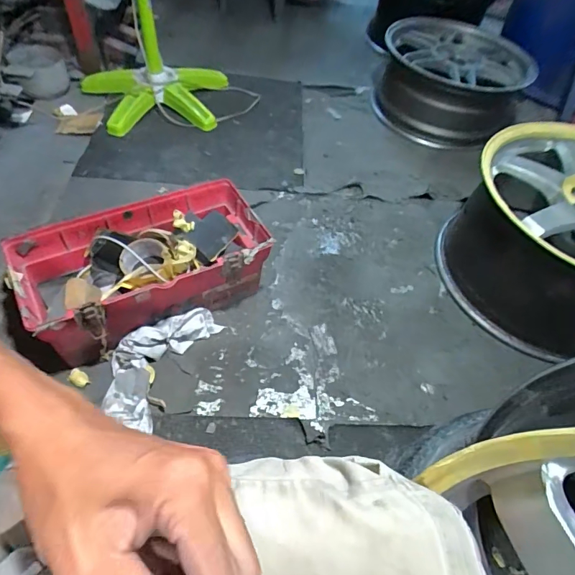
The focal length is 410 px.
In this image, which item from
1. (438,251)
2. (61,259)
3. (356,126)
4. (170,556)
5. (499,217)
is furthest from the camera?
(356,126)

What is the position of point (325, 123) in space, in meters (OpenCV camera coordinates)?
(0.121, -0.525, 1.321)

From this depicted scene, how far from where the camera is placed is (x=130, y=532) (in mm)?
186

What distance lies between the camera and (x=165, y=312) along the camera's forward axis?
75.4 cm

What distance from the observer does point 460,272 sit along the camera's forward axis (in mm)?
963

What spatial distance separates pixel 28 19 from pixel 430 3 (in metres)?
1.378

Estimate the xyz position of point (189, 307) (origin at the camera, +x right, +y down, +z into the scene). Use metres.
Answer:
(-0.187, 0.038, 0.789)

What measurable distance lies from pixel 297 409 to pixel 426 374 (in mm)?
267

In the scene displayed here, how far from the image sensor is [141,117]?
1243 millimetres

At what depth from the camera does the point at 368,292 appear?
3.012 ft

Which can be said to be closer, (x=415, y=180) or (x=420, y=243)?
(x=420, y=243)

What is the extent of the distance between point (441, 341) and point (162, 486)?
0.761m

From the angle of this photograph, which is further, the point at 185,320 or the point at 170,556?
the point at 185,320

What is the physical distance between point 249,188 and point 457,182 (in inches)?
22.05

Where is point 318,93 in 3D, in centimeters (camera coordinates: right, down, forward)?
(10.7, -66.1, 141.0)

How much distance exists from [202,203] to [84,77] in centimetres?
88.4

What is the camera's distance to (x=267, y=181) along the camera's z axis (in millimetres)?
1125

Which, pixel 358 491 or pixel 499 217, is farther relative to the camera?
pixel 499 217

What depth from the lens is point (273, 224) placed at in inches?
40.15

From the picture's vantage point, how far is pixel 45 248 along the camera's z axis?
73.9 centimetres

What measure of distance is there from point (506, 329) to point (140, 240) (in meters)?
0.787

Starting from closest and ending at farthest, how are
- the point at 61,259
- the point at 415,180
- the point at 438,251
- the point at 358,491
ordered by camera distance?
the point at 358,491 → the point at 61,259 → the point at 438,251 → the point at 415,180

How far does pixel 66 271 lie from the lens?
0.778 meters
